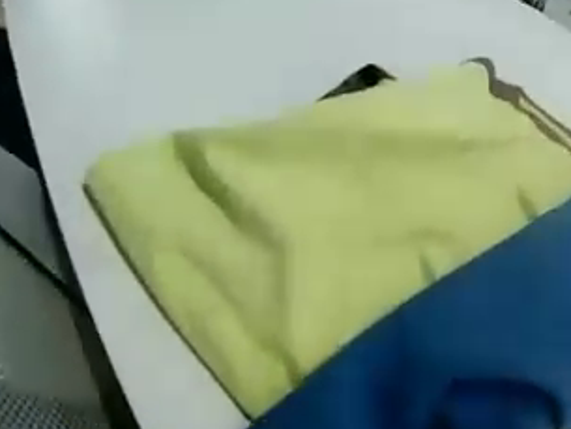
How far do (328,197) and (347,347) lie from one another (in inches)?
3.56

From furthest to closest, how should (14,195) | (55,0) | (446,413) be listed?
(55,0) → (14,195) → (446,413)

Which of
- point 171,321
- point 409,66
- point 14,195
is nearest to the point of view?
point 171,321

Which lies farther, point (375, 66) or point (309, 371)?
point (375, 66)

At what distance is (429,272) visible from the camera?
0.652 ft

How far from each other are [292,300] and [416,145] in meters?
0.145

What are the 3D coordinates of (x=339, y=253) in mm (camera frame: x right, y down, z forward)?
(27, 19, 197)

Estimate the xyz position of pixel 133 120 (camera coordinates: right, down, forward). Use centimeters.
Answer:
(-10.9, -7.3, 27.5)

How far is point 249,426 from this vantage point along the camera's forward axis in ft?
0.458

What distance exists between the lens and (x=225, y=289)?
0.582 ft

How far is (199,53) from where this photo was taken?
35.6cm

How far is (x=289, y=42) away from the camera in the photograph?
384 mm

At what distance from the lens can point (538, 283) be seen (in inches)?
7.29

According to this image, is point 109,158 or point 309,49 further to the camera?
point 309,49

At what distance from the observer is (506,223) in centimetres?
23.1

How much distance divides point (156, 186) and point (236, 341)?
103 millimetres

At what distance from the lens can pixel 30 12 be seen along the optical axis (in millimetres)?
512

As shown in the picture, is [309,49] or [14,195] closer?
[14,195]

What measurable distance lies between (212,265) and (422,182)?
144 mm

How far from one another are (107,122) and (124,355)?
0.188 metres

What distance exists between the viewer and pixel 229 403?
0.148 m

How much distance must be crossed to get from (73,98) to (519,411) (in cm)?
37.2

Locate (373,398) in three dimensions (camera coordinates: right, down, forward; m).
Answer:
(0.038, 0.071, 0.145)
